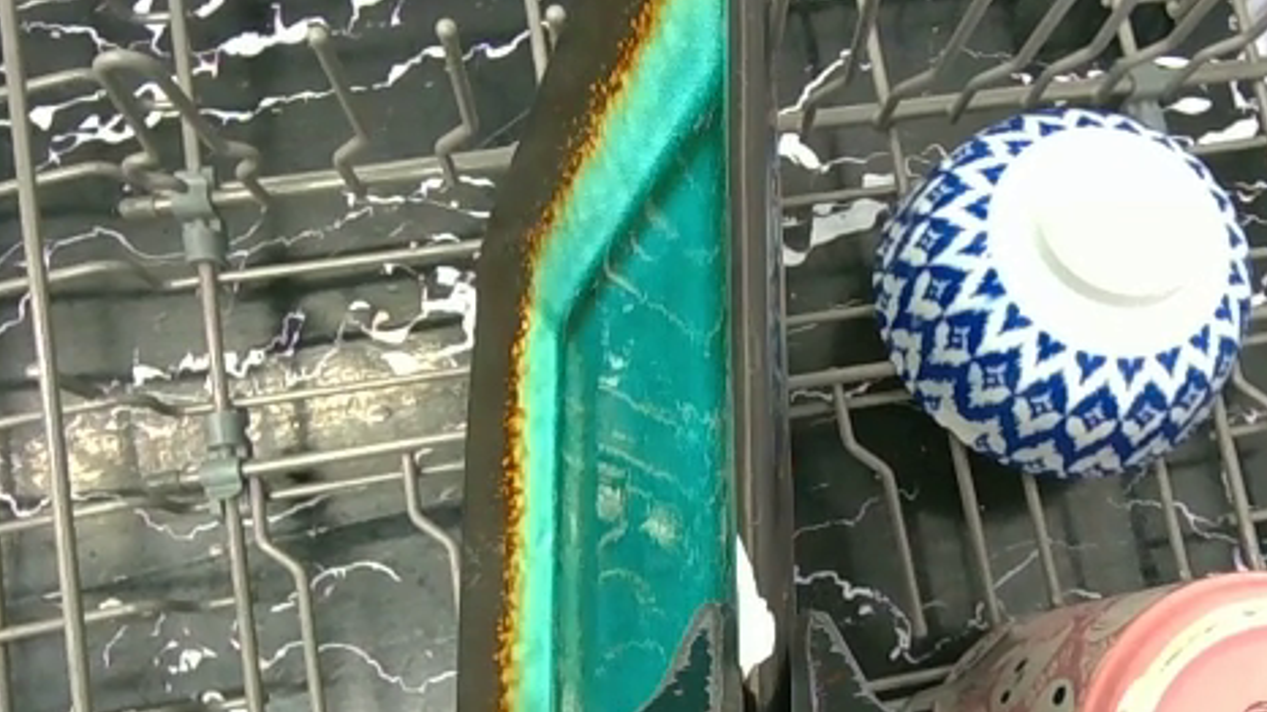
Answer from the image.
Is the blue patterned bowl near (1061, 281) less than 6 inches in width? yes
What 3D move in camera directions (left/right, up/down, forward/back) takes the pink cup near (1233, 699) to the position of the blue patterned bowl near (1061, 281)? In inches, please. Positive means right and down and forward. -0.5, -3.8, 3.2
